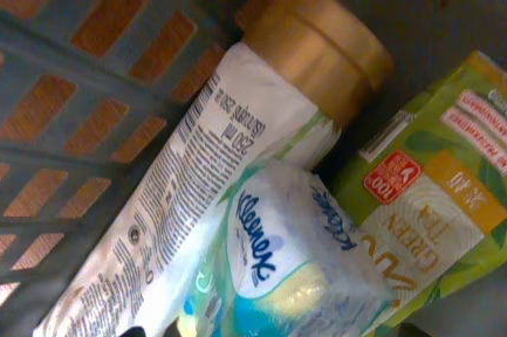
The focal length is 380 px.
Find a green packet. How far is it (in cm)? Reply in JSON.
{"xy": [475, 176], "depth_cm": 10.0}
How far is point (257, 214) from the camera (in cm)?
9.6
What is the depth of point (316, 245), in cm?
8.9
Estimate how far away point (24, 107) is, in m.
0.104
